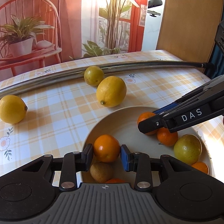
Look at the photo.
Operator: In terms of depth, which comes first from the camera: the spot at pixel column 138, row 131 or the spot at pixel column 108, row 175? Tell me briefly.
Robot: Should be the spot at pixel column 108, row 175.
Operator: Depth to the spot at pixel column 86, row 89, please. Tell me briefly.
Robot: I'd estimate 0.288 meters.
Operator: At what distance from the camera does the spot at pixel column 145, row 9 appear? Tell me briefly.
Robot: 0.575 meters or so.
